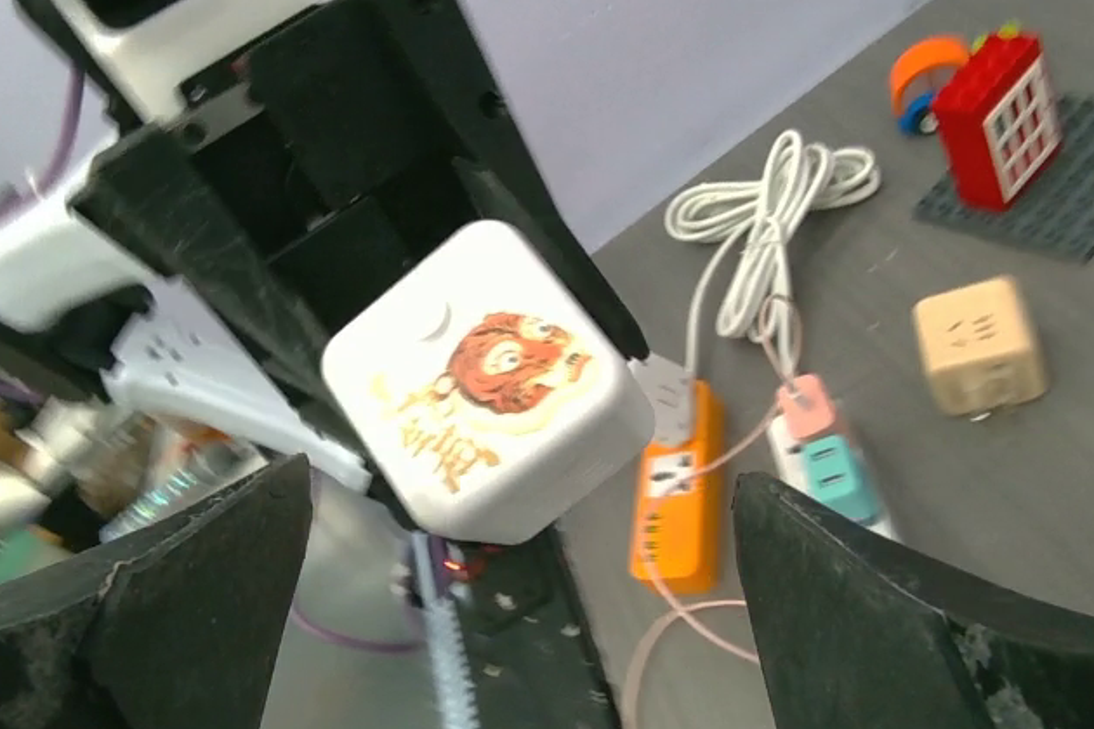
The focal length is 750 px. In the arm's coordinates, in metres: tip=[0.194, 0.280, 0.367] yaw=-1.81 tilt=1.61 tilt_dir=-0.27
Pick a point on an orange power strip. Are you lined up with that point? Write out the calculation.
Orange power strip: pixel (679, 535)
Spot straight below the gripper: below the picture
Error right in the picture ≈ -0.104 m
Error up in the picture ≈ 0.188 m
Picture right, in the arm's axes = (cos(yaw), sin(yaw)) = (cos(-1.81), sin(-1.81)) = (-0.237, -0.972)
Picture up, in the arm's axes = (-sin(yaw), cos(yaw)) = (0.972, -0.237)
Move = error right · picture right + error up · picture up = -0.104 · (-0.237, -0.972) + 0.188 · (0.972, -0.237) = (0.207, 0.057) m
New position = tip + move = (0.194, 0.280) + (0.207, 0.057) = (0.401, 0.337) m
Distance to move = √(0.207² + 0.057²) = 0.215 m
Lined up (within 0.02 m)? 0.215 ≥ 0.02, so no
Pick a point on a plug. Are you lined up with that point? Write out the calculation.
Plug: pixel (971, 321)
Spot straight below the gripper: below the picture
Error right in the picture ≈ 0.111 m
Error up in the picture ≈ 0.242 m
Picture right, in the arm's axes = (cos(yaw), sin(yaw)) = (cos(-1.81), sin(-1.81)) = (-0.237, -0.972)
Picture up, in the arm's axes = (-sin(yaw), cos(yaw)) = (0.972, -0.237)
Move = error right · picture right + error up · picture up = 0.111 · (-0.237, -0.972) + 0.242 · (0.972, -0.237) = (0.209, -0.165) m
New position = tip + move = (0.194, 0.280) + (0.209, -0.165) = (0.403, 0.115) m
Distance to move = √(0.209² + (-0.165)²) = 0.266 m
Lined up (within 0.02 m)? 0.266 ≥ 0.02, so no
